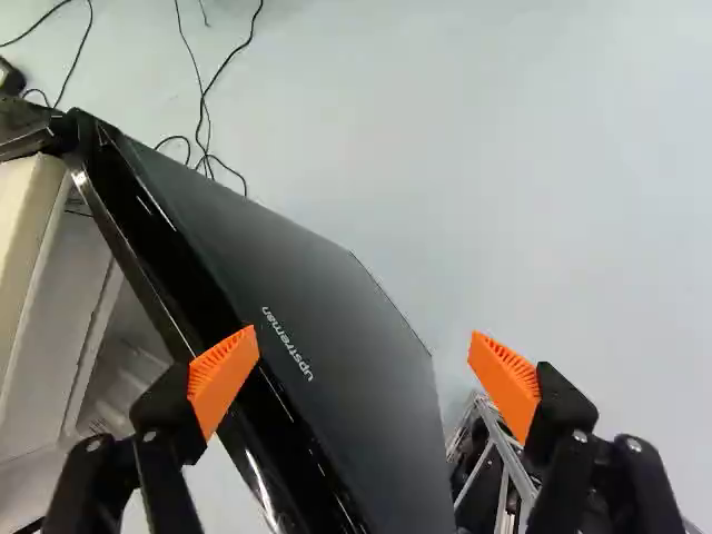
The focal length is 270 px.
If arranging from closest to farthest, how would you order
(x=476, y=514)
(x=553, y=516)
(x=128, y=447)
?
(x=553, y=516), (x=128, y=447), (x=476, y=514)

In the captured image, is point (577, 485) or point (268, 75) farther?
point (268, 75)

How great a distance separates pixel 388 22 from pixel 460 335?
1161 millimetres

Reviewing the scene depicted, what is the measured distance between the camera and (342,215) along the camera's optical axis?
97.9cm

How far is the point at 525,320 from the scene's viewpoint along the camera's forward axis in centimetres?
83.2

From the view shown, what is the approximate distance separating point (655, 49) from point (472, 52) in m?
0.57

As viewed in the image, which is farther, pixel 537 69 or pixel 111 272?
pixel 537 69

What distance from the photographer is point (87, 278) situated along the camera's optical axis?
328mm

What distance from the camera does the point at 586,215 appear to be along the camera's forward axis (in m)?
0.81

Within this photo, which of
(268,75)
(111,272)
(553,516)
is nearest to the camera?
(553,516)

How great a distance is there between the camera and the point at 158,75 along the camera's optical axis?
3.946 ft

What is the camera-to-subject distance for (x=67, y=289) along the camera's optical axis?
309 millimetres

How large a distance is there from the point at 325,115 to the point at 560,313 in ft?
3.49

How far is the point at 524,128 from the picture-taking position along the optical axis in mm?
860

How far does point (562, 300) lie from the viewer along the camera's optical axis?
0.81m

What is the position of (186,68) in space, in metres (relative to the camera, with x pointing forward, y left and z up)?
(1.168, 0.811, 0.937)

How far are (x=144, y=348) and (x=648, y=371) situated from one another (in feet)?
4.45

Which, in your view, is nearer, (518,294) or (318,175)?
(518,294)

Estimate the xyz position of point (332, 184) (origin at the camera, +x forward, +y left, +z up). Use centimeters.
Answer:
(99.2, 13.0, 34.8)

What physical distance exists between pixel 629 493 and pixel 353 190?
97.8 cm

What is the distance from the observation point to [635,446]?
0.10 m

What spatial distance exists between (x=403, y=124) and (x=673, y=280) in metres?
0.97

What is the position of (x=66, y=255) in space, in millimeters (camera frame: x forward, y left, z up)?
(298, 348, 25)
